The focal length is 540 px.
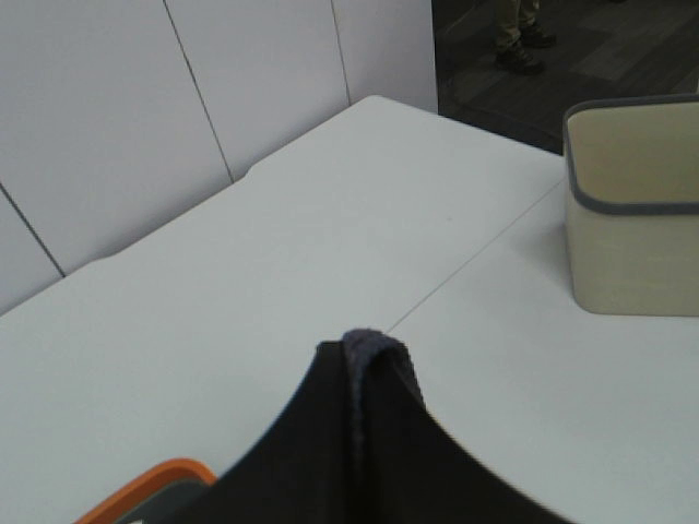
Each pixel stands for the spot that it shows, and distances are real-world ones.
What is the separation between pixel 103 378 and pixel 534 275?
70.6 centimetres

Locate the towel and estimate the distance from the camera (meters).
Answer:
[372,347], 0.110 meters

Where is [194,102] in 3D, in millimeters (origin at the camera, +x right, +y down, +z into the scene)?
(-314, -281, 1115)

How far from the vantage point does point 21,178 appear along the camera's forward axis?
0.951m

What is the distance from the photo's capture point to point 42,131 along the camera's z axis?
0.943m

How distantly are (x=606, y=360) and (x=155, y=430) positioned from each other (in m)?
0.633

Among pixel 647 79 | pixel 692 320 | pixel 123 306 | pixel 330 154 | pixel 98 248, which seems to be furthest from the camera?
pixel 647 79

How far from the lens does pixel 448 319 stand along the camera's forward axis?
0.828 meters

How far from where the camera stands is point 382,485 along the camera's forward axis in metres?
0.067

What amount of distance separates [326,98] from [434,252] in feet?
1.970

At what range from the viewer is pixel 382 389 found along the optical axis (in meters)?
0.094

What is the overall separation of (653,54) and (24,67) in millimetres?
3407

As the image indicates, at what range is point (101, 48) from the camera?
95.3cm

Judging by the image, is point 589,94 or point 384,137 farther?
point 589,94

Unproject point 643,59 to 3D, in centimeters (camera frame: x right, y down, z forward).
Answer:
(173.9, -104.9, 319.5)

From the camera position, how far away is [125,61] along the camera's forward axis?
989mm

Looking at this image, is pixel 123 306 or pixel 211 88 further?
pixel 211 88

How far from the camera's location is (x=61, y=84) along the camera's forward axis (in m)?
0.935
